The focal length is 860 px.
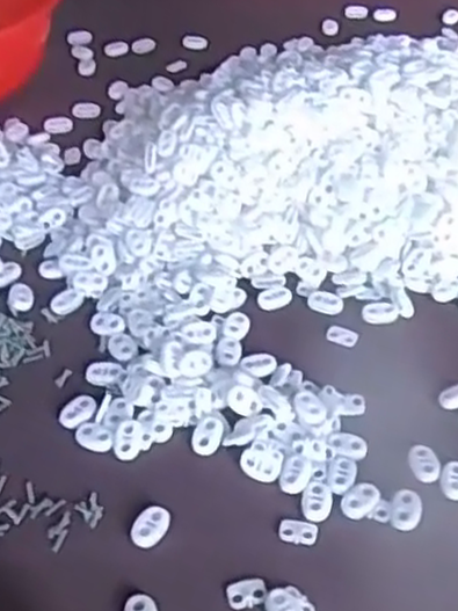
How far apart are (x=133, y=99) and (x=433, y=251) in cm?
30.9

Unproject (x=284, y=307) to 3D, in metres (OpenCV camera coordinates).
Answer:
(0.036, 0.001, 0.553)

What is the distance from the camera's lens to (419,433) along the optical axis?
476 millimetres

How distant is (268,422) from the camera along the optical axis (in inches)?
18.83

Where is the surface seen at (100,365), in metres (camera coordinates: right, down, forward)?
(-0.076, 0.036, 0.513)

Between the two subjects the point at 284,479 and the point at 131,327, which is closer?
the point at 284,479

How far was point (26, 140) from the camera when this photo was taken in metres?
0.69

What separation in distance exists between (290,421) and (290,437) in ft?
0.04

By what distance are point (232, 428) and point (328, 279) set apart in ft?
0.45

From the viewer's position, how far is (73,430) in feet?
1.57

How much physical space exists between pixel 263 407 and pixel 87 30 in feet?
1.66

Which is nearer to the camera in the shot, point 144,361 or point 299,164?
point 144,361

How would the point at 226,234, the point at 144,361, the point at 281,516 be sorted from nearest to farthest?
the point at 281,516 < the point at 144,361 < the point at 226,234

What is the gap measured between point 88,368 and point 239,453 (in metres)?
0.11

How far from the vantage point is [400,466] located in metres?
0.46

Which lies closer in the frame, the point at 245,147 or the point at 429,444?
the point at 429,444

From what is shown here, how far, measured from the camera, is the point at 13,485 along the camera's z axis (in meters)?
0.46

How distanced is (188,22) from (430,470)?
56.3 cm

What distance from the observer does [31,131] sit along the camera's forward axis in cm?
70.6

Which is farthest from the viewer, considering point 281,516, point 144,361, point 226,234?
point 226,234

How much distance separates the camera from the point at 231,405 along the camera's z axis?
481 mm

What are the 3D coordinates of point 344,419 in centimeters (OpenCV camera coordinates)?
(6.5, 6.4, 48.5)

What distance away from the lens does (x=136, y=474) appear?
463 mm
